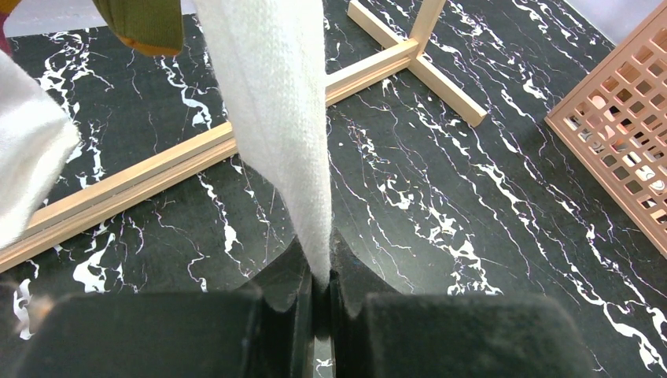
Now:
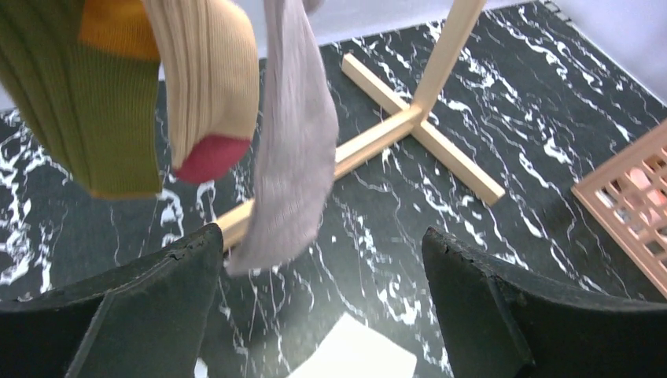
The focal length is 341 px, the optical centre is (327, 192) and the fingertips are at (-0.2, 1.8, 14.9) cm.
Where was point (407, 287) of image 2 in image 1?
[402, 182]
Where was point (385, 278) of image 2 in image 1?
[384, 175]
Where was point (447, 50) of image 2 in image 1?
out of view
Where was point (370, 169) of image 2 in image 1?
[371, 94]
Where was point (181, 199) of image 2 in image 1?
[209, 109]
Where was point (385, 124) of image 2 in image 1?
[385, 51]
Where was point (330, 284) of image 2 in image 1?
[337, 177]
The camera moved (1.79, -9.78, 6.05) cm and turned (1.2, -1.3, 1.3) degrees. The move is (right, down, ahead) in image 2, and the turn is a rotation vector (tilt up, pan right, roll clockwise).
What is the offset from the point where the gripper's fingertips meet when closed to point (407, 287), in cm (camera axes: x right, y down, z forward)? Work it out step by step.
Match in image 1: (402, 182)
Lens distortion: small
Without the rotation = (402, 182) rotated by (-1.2, 1.3, -1.3) degrees = (410, 187)
Shift in y = 187 - 287 = -100 px
Pixels from centre = 187 - 192 = -5 px
Depth = (focal length * move down - pixels from centre * move ahead) / shift = (341 * (-9.78) - (-5) * 6.05) / (-100) = (-3334.98 - (-30.25)) / (-100) = -3304.73 / (-100) = 33.0 cm
Right of the camera = (x - centre x) * depth / focal length = (407 - 327) * 33.0 / 341 = 7.7 cm
Down from the camera = (y - centre y) * depth / focal length = (287 - 192) * 33.0 / 341 = 9.2 cm
Offset = (right, down, depth) - fingertips = (7.7, 9.2, 33.0) - (-0.2, 1.8, 14.9) = (7.9, 7.4, 18.1) cm
If I closed now, would that point be between the fingertips? no
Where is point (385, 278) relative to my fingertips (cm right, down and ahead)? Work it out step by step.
Match in image 1: (384, 175)
Lens distortion: small
Without the rotation = (384, 175) rotated by (-1.2, 1.3, -1.3) degrees = (392, 181)
Shift in y = 181 - 278 = -97 px
Pixels from centre = 181 - 192 = -11 px
Depth = (focal length * move down - pixels from centre * move ahead) / shift = (341 * (-9.78) - (-11) * 6.05) / (-97) = (-3334.98 - (-66.55)) / (-97) = -3268.43 / (-97) = 33.7 cm
Right of the camera = (x - centre x) * depth / focal length = (385 - 327) * 33.7 / 341 = 5.7 cm
Down from the camera = (y - centre y) * depth / focal length = (278 - 192) * 33.7 / 341 = 8.5 cm
Offset = (right, down, depth) - fingertips = (5.7, 8.5, 33.7) - (-0.2, 1.8, 14.9) = (5.9, 6.7, 18.8) cm
If I closed now, would that point be between the fingertips? no
